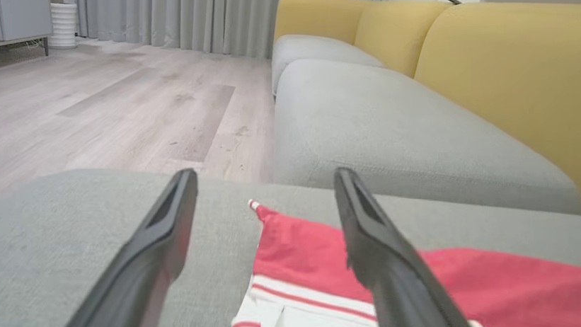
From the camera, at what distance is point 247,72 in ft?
9.14

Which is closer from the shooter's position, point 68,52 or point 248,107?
point 248,107

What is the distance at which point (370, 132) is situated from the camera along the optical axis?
27.57 inches

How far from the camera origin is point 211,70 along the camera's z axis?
266.4 cm

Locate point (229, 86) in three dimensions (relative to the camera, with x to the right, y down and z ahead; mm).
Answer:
(-409, -516, 2285)

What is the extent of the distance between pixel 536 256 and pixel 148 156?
1.15 meters

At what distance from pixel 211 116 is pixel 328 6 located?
1.51 meters

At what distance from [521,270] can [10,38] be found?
269.6 centimetres

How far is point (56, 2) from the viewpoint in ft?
8.45

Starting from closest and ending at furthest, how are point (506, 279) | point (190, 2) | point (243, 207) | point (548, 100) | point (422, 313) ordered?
point (422, 313)
point (506, 279)
point (243, 207)
point (548, 100)
point (190, 2)

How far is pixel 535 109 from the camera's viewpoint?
0.89m

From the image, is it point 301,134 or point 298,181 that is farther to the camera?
point 301,134

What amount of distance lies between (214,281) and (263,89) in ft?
7.11

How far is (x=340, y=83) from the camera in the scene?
3.514 feet

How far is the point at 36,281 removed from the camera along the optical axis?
24.0cm

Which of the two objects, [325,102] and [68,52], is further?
[68,52]

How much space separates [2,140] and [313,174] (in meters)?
1.22

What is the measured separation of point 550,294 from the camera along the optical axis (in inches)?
10.19

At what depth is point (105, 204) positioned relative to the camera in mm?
340

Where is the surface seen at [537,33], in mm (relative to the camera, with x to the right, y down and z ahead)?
(642, -339, 919)

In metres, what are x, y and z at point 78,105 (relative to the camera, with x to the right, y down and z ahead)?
(-1.012, -0.276, 1.565)

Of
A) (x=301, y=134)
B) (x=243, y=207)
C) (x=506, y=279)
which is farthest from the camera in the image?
(x=301, y=134)

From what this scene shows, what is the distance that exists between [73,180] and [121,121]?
47.38 inches
